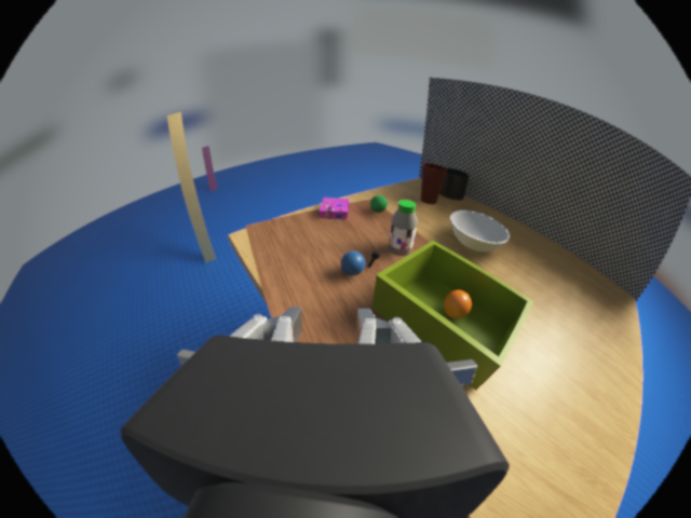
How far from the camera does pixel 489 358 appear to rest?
0.655ft

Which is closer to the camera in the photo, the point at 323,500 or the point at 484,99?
the point at 323,500

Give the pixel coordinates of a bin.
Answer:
(432, 287)

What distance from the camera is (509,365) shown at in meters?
0.249

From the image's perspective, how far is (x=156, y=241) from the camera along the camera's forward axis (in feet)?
6.514

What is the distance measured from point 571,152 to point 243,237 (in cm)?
84.2

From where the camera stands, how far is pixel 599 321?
0.278 meters

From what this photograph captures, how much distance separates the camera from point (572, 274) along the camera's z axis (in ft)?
1.294

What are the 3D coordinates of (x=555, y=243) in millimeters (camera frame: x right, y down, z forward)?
(600, -45, 504)

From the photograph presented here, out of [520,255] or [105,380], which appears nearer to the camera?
[520,255]

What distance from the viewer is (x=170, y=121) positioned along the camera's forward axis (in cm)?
104.6

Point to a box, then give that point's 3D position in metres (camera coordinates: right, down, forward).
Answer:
(334,208), at (-0.026, -0.115, 0.543)

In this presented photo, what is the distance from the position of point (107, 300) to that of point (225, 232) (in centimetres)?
130.7

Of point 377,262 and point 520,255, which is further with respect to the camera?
point 520,255

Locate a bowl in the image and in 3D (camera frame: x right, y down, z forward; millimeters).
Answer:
(478, 230), at (313, -67, 505)

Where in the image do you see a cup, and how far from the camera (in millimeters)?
(432, 182), 591 millimeters

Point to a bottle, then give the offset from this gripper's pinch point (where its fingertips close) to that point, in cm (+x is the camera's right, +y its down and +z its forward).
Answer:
(403,229), offset (10.9, -9.0, 25.3)

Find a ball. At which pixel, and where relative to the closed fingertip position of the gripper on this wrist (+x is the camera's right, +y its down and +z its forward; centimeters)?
[457,304], offset (15.9, 2.2, 14.2)

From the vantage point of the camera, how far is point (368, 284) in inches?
14.82

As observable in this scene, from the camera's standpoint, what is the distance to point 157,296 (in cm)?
139.2

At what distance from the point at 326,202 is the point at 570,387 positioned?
613 millimetres

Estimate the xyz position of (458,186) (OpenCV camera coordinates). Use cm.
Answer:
(33.9, -21.9, 64.7)

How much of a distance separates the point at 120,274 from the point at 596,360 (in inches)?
111.97
